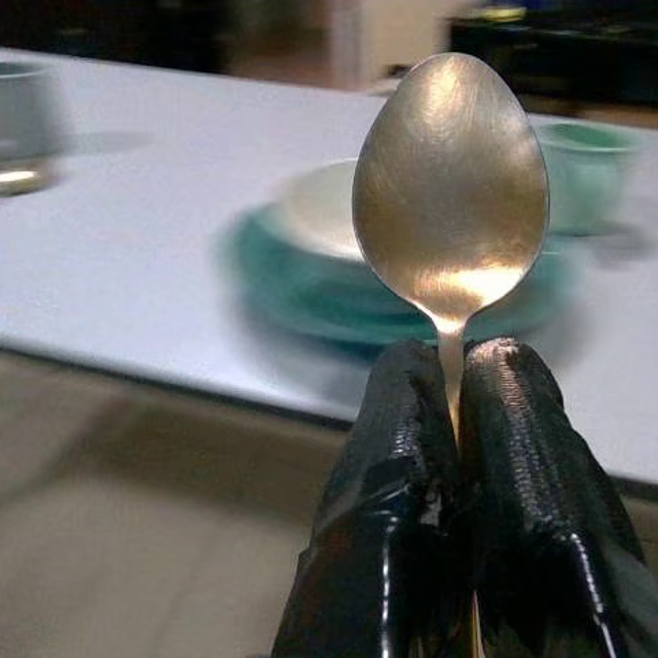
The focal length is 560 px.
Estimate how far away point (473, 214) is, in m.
0.12
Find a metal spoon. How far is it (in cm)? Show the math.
Location: (450, 187)
Endpoints: (352, 187), (527, 272)
Apparent size = sqrt((527 - 352)^2 + (272 - 187)^2) = 195 px
Actual size: about 4.4 cm
Distance from the camera = focal length * actual size / apparent size = 560 * 4.4 / 195 = 12.6 cm
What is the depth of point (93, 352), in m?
0.30
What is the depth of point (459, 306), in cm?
12.2
